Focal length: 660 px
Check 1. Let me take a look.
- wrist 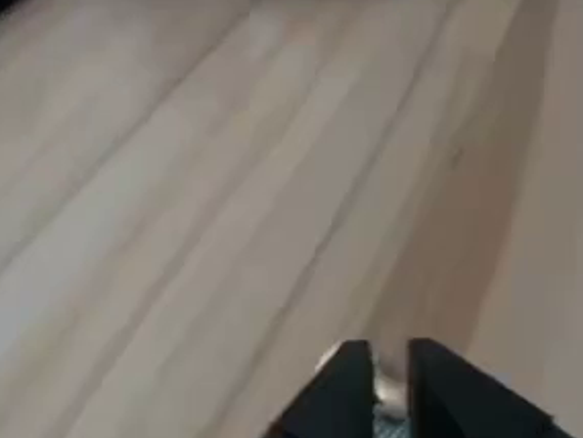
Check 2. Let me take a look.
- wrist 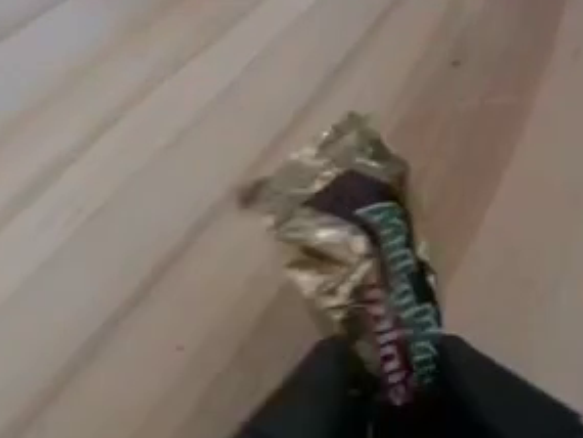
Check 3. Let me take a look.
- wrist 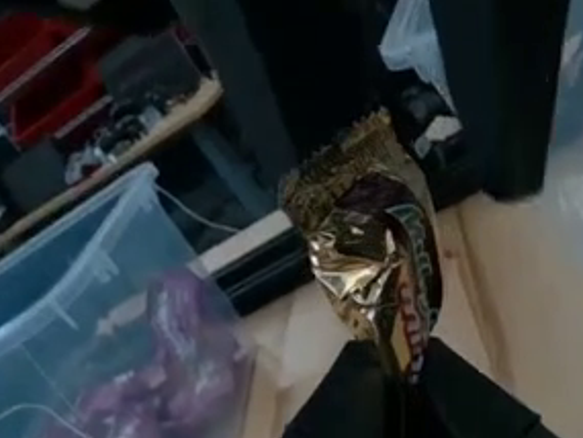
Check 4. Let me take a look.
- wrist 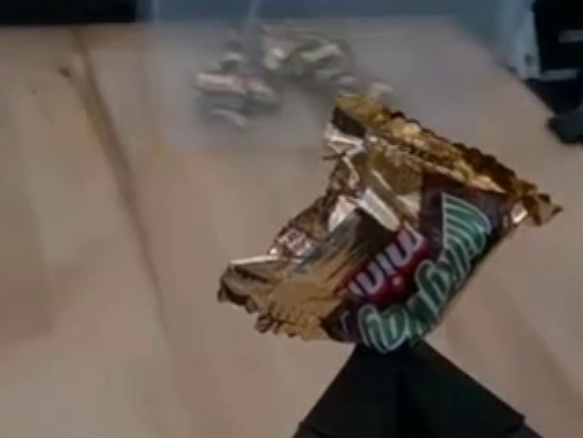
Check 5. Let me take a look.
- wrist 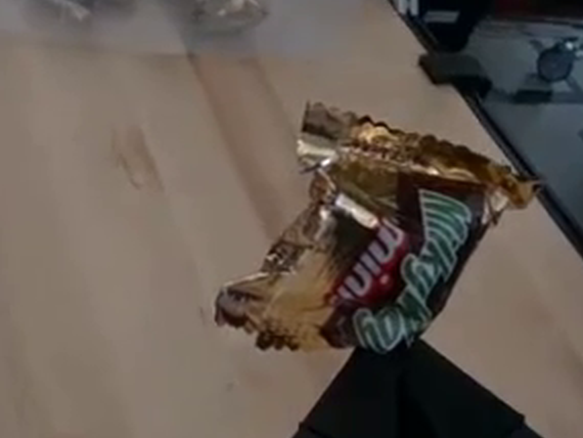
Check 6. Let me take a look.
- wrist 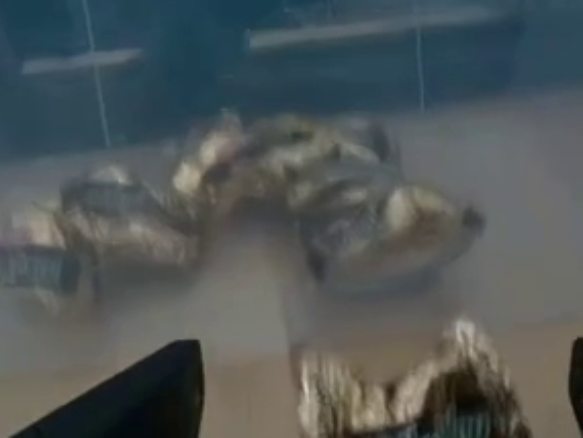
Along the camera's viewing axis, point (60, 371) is seven inches out.
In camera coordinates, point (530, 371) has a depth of six inches.
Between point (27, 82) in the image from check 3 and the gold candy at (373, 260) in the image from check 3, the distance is one hundred forty-seven inches.
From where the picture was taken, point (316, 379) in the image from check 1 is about three inches away.
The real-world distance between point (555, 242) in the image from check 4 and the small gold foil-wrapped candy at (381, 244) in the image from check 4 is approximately thirteen inches.
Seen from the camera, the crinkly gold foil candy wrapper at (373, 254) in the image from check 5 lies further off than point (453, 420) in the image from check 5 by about one inch.
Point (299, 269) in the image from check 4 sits four inches from the camera.
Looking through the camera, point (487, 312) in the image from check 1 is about seven inches away.
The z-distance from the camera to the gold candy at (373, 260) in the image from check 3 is three inches.
